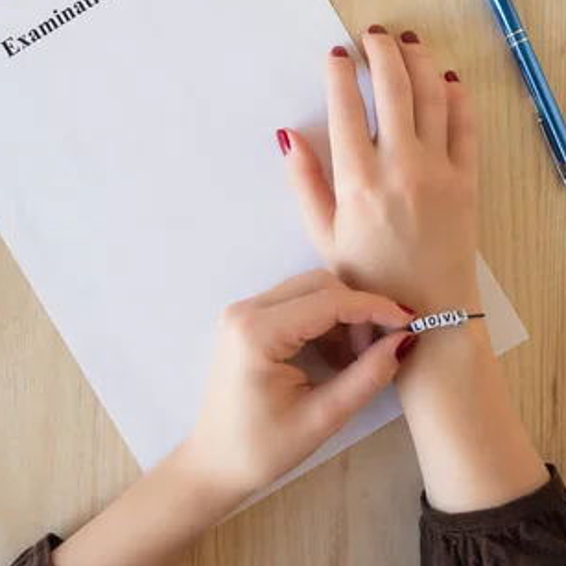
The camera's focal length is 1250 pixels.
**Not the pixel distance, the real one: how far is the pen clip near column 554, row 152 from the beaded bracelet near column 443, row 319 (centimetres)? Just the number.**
10.9

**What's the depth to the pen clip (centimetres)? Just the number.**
65.7

